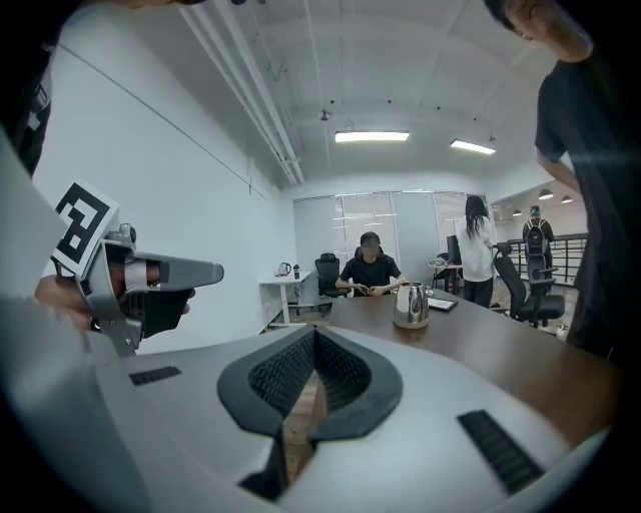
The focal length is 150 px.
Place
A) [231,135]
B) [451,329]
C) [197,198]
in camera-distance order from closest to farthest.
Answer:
[451,329], [197,198], [231,135]

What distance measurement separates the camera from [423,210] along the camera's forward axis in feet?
9.72

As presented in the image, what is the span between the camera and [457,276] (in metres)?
2.06

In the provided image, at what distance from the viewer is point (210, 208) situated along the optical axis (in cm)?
124.7

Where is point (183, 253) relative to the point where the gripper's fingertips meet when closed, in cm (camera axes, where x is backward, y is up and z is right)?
(-83.1, 4.9, -101.9)

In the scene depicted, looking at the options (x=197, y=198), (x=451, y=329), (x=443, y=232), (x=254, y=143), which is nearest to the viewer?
(x=451, y=329)

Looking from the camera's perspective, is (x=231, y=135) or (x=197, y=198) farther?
(x=231, y=135)

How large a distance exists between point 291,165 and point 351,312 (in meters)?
2.93

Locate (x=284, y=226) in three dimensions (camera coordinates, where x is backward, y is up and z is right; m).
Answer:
(-3.236, 0.580, -0.717)

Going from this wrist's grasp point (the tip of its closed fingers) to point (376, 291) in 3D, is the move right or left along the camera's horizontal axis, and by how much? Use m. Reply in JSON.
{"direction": "right", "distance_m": 0.523}

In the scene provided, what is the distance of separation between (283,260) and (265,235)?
854 millimetres

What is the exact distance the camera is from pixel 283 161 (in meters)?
2.24

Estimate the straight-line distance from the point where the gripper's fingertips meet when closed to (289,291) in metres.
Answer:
3.14

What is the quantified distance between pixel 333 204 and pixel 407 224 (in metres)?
1.69

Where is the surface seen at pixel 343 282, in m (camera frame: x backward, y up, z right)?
(-1.551, -0.299, 0.264)

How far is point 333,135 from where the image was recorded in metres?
2.64

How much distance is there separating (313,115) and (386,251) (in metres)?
2.98

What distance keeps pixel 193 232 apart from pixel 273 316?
184.2 centimetres

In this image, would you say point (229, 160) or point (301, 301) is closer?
point (229, 160)

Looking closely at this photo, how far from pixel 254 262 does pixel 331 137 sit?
112.80 inches

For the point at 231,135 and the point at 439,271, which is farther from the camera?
the point at 439,271

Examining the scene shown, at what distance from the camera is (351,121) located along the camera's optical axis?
2258 mm

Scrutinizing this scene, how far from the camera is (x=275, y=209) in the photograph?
292.5 cm

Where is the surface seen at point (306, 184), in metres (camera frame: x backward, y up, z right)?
(-3.227, 1.545, -0.242)

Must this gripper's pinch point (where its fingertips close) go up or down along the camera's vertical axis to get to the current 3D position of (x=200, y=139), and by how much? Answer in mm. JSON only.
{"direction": "up", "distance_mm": 1144}

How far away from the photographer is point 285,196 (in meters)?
3.26

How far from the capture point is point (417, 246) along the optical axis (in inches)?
116.99
